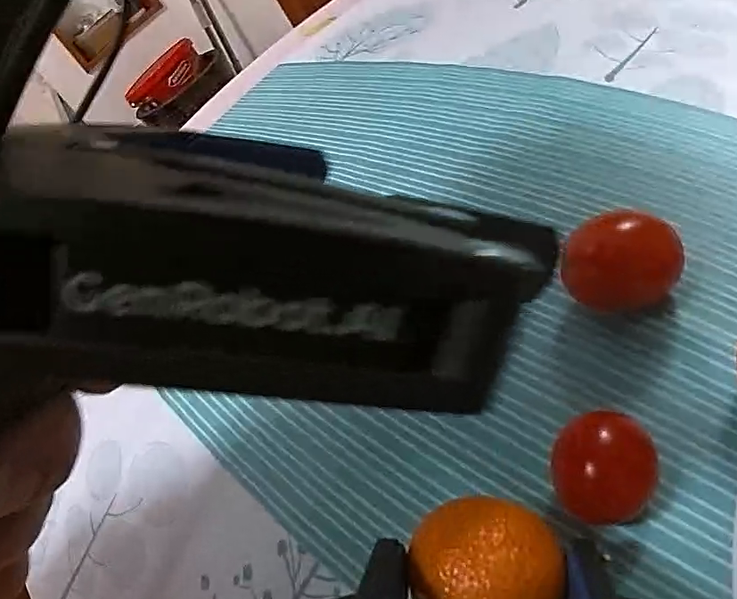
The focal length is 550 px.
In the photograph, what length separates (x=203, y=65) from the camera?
122.2 centimetres

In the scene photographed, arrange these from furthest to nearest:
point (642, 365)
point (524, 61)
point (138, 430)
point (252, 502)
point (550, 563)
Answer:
point (524, 61), point (138, 430), point (252, 502), point (642, 365), point (550, 563)

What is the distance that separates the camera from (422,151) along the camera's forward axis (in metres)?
0.245

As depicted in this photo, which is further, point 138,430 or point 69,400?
point 138,430

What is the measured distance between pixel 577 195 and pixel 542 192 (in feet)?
0.045

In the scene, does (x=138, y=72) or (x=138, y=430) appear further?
(x=138, y=72)

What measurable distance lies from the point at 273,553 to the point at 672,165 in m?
0.198

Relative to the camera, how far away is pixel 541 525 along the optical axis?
4.05 inches

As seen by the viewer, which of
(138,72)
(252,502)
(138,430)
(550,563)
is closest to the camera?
(550,563)

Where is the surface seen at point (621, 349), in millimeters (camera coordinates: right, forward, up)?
(73, 145, -13)

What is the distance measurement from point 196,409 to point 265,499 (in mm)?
60

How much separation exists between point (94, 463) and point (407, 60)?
27.9 centimetres

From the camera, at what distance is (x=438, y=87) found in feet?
0.907

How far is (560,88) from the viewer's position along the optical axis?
0.233 m

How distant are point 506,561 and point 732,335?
97 mm

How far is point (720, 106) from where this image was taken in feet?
0.613

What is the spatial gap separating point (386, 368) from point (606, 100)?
20.9 cm

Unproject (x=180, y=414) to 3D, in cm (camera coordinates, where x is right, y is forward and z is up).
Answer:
(-8.1, 21.9, -4.5)

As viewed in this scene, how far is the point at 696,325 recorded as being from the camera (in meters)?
0.139

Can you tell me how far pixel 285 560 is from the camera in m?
0.157

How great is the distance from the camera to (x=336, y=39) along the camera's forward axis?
390 mm

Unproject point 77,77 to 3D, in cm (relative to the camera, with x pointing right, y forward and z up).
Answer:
(-81.5, 126.0, 63.6)

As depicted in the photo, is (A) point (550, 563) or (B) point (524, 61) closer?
(A) point (550, 563)
